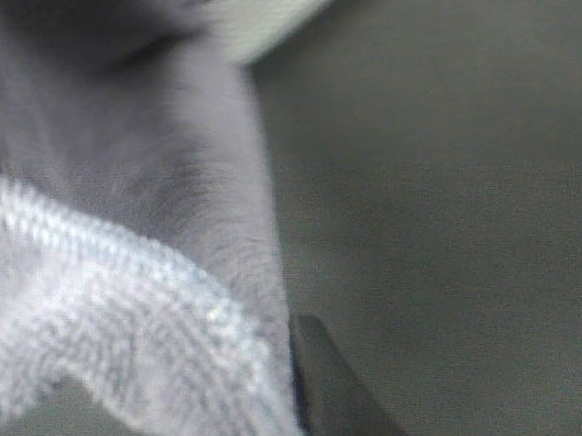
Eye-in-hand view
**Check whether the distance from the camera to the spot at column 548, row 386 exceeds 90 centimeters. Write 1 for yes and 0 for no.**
0

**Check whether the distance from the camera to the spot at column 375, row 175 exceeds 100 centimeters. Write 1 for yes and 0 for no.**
0

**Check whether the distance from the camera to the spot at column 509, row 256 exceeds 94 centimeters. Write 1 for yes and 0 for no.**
0

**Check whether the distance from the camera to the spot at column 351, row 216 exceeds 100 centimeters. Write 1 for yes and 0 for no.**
0

